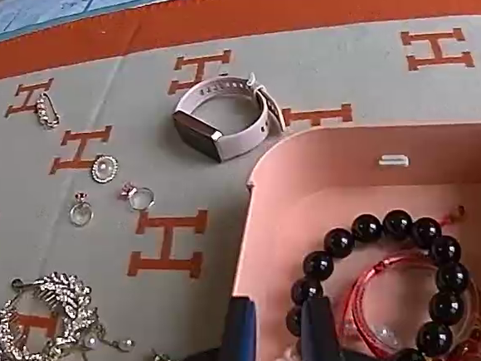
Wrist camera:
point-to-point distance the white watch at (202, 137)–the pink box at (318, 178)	0.08 m
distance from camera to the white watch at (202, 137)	0.31 m
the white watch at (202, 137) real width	0.06 m
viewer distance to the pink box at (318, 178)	0.27 m
